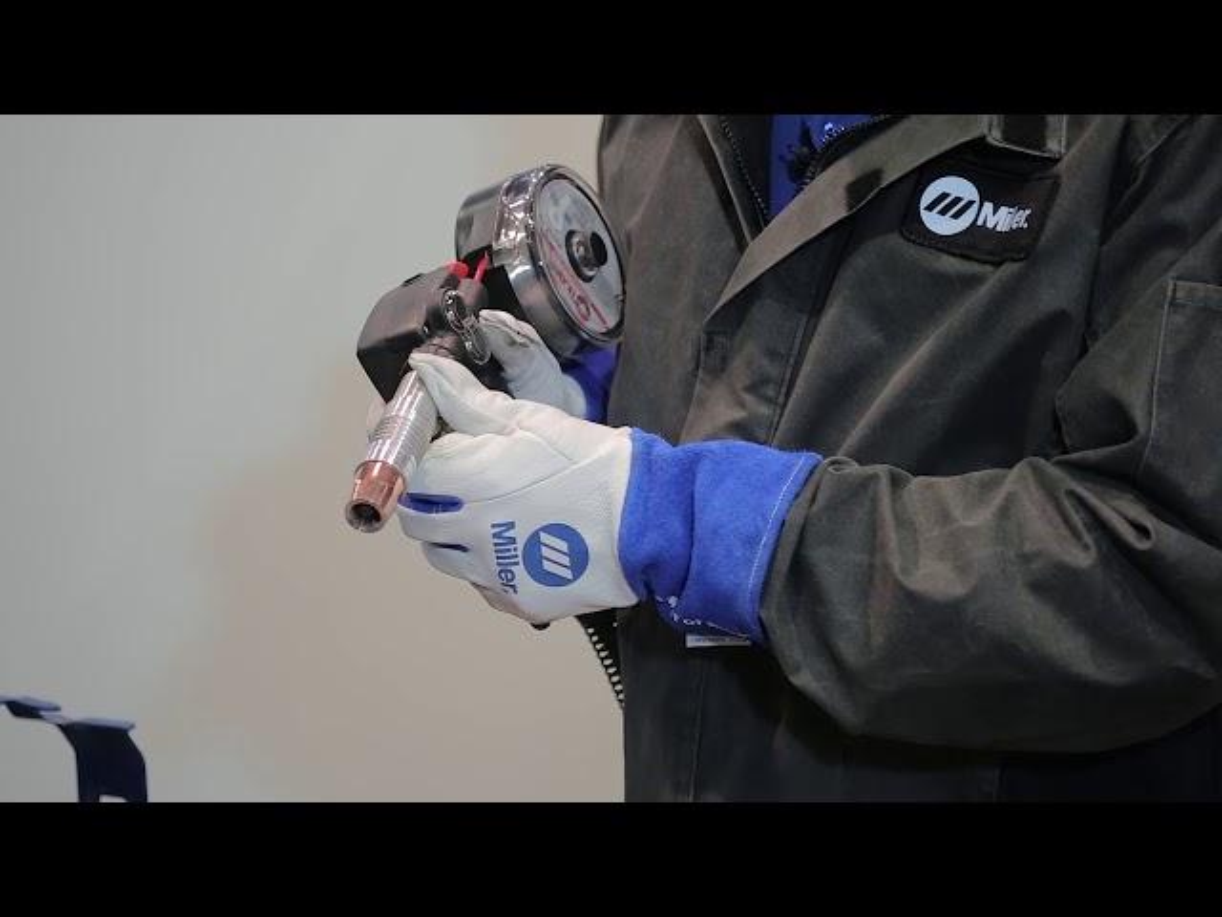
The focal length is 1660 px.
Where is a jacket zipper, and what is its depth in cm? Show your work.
Location: (743, 170)
Opposite edges: (720, 115), (766, 224)
Apparent size = √((766 - 720)² + (224 - 115)²) = 118 px
Real size ≈ 8.4 cm
Distance from the camera = focal length · real size / apparent size = 1660 · 8.4 / 118 = 118.2 cm
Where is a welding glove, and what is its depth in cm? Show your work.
Location: (596, 511)
Opposite edges: (417, 472), (772, 549)
Apparent size = √((772 - 417)² + (549 - 472)²) = 363 px
Real size ≈ 23.3 cm
Distance from the camera = focal length · real size / apparent size = 1660 · 23.3 / 363 = 106.6 cm
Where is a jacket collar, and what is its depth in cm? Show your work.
Location: (852, 172)
Opposite edges: (734, 203), (1062, 115)
Apparent size = √((1062 - 734)² + (203 - 115)²) = 340 px
Real size ≈ 22.3 cm
Distance from the camera = focal length · real size / apparent size = 1660 · 22.3 / 340 = 108.9 cm
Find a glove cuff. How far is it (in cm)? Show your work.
Location: (707, 528)
Opposite edges: (682, 631), (726, 442)
Apparent size = √((726 - 682)² + (631 - 442)²) = 194 px
Real size ≈ 12.2 cm
Distance from the camera = focal length · real size / apparent size = 1660 · 12.2 / 194 = 104.4 cm
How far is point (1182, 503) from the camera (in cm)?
96.9
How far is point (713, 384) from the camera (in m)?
1.160
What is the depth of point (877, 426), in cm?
109.0
